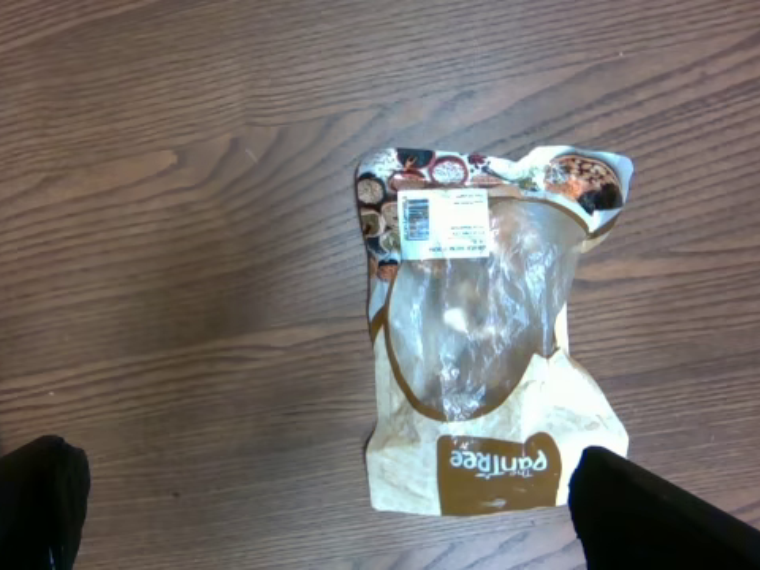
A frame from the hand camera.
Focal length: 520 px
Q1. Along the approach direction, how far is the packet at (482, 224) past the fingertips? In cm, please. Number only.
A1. 19.4

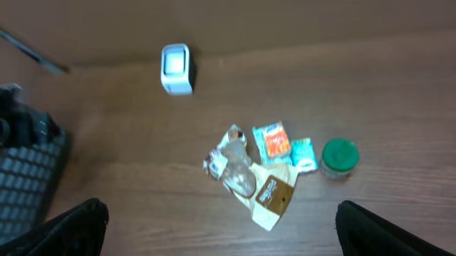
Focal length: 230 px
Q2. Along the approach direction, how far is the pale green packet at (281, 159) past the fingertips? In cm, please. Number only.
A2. 37.4

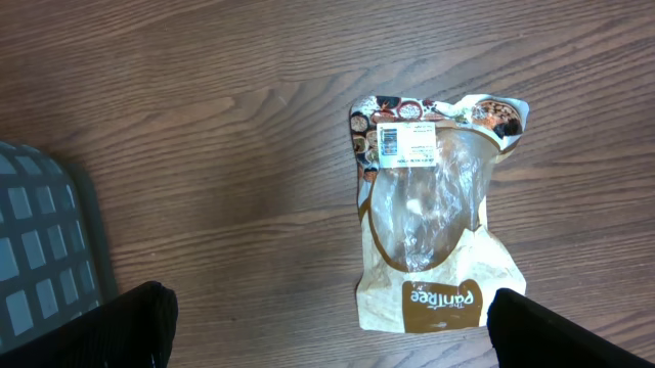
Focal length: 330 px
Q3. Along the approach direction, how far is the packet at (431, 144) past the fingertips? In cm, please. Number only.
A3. 19.5

